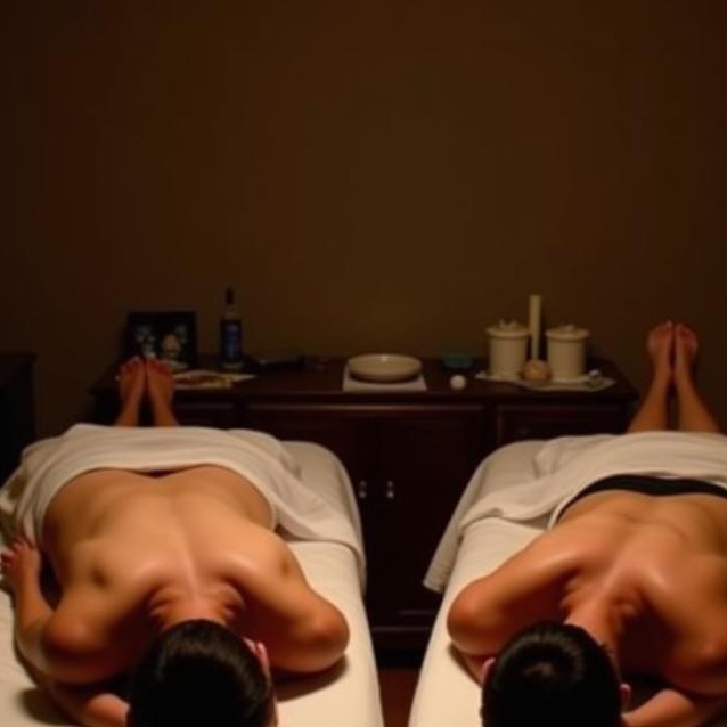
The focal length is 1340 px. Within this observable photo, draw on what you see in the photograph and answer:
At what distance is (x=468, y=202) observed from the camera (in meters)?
3.59

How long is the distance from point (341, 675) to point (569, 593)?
359 millimetres

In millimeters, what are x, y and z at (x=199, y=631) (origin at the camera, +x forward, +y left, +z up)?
(1723, 211, -346)

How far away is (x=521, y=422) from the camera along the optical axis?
3278 mm

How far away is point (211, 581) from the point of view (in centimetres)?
195

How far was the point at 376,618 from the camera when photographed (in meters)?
3.36

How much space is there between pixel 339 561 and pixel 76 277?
5.07ft

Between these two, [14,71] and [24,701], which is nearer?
[24,701]

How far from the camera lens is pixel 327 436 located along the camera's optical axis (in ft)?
10.7

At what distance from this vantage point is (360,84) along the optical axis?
3536 mm

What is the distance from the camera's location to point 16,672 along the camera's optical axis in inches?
78.2

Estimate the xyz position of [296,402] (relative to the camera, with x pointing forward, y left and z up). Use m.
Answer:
(3.26, 0.16, -0.10)

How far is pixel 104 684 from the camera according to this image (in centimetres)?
190

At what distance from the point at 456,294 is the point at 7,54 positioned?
4.36 ft

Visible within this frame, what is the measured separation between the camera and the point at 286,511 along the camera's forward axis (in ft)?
8.08

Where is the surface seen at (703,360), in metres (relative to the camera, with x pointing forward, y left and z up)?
(3.67, -0.94, 0.01)

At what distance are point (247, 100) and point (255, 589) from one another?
6.24 ft

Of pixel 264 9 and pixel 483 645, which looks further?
pixel 264 9

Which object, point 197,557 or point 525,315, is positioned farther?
point 525,315

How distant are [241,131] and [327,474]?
1.15 m

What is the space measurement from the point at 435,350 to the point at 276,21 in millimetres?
963
